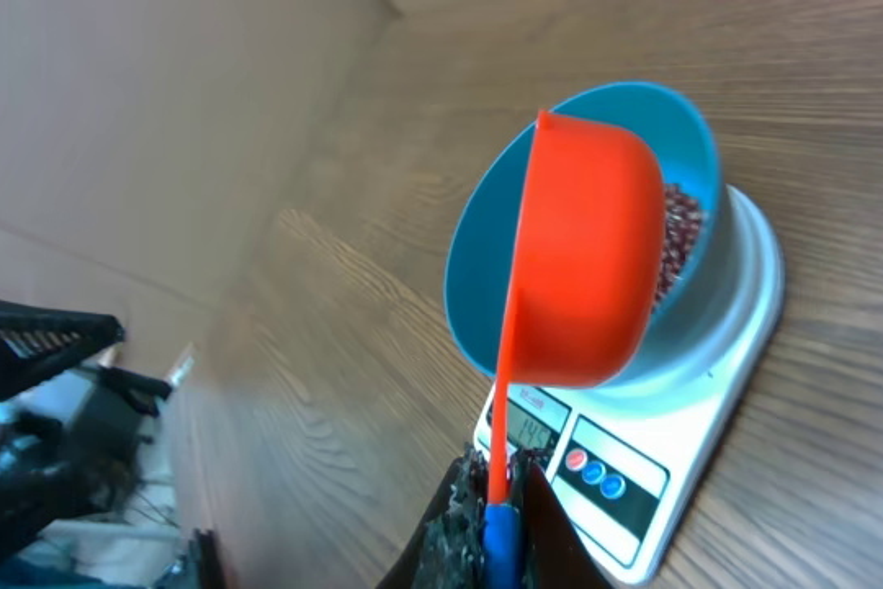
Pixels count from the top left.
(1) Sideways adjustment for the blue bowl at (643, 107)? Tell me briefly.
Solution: 2.7 inches to the right or so.
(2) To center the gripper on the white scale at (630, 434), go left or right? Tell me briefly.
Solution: Looks like right.
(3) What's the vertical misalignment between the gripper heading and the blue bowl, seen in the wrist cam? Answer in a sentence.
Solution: Shift 1.7 inches up to line up.
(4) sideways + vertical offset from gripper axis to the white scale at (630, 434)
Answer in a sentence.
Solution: Go 2.5 inches to the right and 4.6 inches down.
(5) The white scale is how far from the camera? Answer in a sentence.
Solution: It's 11.3 inches away.
